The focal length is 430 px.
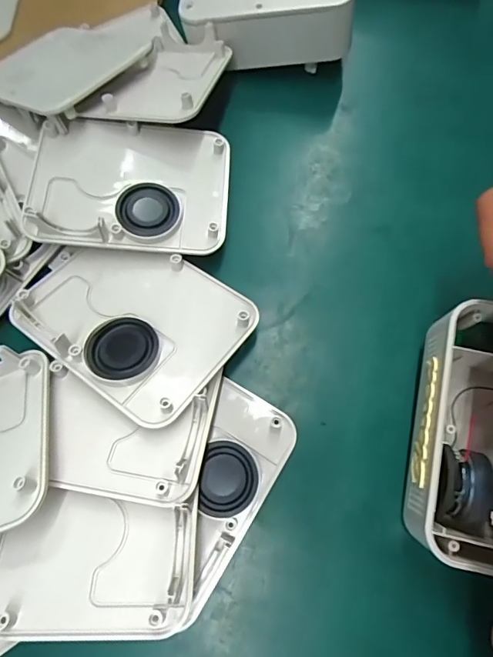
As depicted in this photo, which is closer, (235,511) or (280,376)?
(235,511)

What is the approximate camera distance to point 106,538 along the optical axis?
215 mm

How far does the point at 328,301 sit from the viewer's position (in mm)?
281

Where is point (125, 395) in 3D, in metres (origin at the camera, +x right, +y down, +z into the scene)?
(-0.066, 0.037, 0.234)

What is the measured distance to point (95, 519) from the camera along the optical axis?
220 mm

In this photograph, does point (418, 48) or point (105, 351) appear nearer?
point (105, 351)

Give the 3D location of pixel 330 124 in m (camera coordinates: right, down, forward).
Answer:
(0.066, -0.161, 0.339)

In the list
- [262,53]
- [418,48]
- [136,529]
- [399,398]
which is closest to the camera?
[136,529]

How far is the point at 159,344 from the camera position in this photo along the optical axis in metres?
0.247

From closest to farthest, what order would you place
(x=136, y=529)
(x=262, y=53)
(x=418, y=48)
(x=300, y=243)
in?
(x=136, y=529)
(x=300, y=243)
(x=262, y=53)
(x=418, y=48)

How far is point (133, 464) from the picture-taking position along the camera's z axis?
0.733 ft

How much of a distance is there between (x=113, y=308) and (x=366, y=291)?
16.3cm

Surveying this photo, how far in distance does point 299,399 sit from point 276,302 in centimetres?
6.5

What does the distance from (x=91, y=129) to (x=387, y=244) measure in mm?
217

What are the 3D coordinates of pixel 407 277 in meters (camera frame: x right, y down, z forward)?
(0.105, -0.033, 0.281)

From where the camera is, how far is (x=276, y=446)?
24.9cm

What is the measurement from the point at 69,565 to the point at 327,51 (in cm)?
37.8

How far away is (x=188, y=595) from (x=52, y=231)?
21.6 cm

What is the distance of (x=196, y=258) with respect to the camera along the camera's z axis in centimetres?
27.7

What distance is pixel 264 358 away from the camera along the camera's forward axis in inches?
10.70

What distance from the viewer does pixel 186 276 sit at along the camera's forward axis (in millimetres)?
277

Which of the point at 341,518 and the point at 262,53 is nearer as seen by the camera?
the point at 341,518
